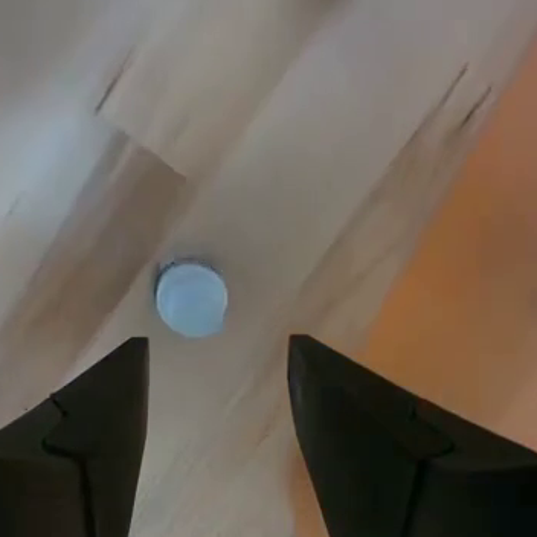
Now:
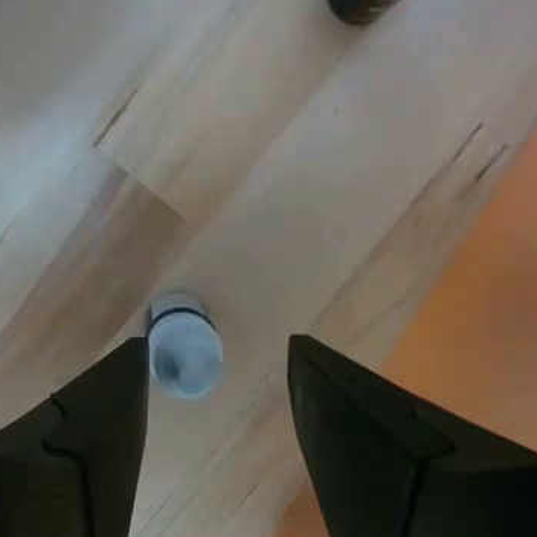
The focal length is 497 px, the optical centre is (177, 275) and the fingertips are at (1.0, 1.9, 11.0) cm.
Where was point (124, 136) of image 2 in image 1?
[123, 102]
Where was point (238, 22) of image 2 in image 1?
out of view
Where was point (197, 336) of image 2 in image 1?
[203, 282]
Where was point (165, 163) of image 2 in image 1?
[164, 126]
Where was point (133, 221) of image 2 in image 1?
[137, 184]
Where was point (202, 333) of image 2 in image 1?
[207, 280]
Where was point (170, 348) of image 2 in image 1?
[178, 295]
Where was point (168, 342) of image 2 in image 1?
[176, 289]
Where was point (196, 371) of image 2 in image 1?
[204, 313]
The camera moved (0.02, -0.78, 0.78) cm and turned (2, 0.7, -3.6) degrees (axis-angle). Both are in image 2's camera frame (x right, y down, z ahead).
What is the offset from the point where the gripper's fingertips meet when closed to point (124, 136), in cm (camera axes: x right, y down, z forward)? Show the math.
Same point in image 1: (123, 102)
Lens distortion: small
Without the rotation = (123, 102) rotated by (-2, -0.7, 3.6) degrees = (128, 118)
Shift in y = 118 - 136 = -18 px
Pixels from centre = 118 - 275 = -157 px
Depth = (focal length · move down - pixels from centre · move ahead) / shift = (497 · (-0.78) - (-157) · 0.78) / (-18) = (-387.66 - (-122.46)) / (-18) = -265.2 / (-18) = 14.7 cm
Right of the camera = (x - centre x) · depth / focal length = (124 - 177) · 14.7 / 497 = -1.6 cm
Down from the camera = (y - centre y) · depth / focal length = (136 - 275) · 14.7 / 497 = -4.1 cm
From the fingertips = (right, down, depth) - fingertips = (-1.6, -4.1, 14.7) - (1.0, 1.9, 11.0) = (-2.6, -6.0, 3.7) cm
Would closing now pinch that exact spot? no
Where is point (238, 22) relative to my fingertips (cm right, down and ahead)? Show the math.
Same point in image 1: out of view, so can't triangulate
Depth by eye ≈ 13.7 cm
Right of the camera = (x - centre x) · depth / focal length = (238 - 177) · 13.7 / 497 = 1.7 cm
Down from the camera = (y - centre y) · depth / focal length = (22 - 275) · 13.7 / 497 = -7.0 cm
From the fingertips = (right, down, depth) - fingertips = (1.7, -7.0, 13.7) - (1.0, 1.9, 11.0) = (0.7, -8.9, 2.7) cm
Would closing now pinch that exact spot? no
